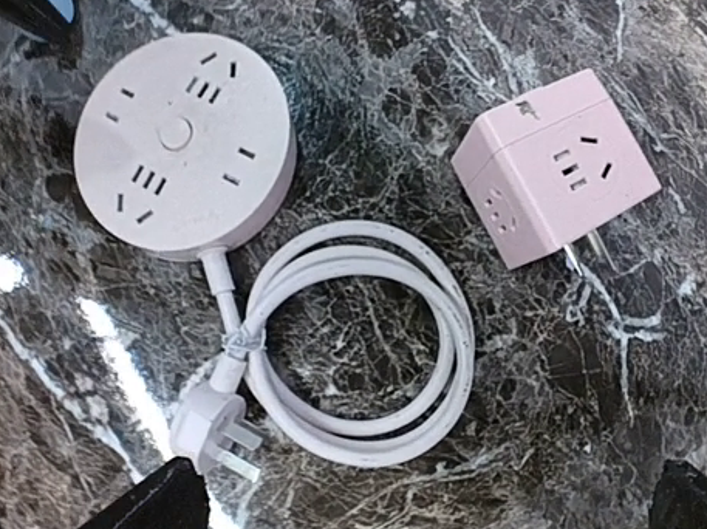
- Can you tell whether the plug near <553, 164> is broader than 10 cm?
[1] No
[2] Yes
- 1
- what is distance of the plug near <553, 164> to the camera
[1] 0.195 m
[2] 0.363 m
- 1
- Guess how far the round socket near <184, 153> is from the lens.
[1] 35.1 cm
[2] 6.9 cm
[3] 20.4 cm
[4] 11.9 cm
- 3
